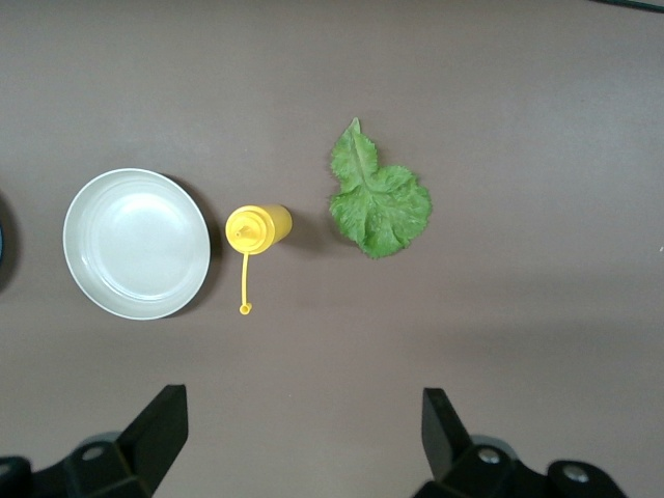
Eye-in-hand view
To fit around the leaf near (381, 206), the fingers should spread 14.2 centimeters.
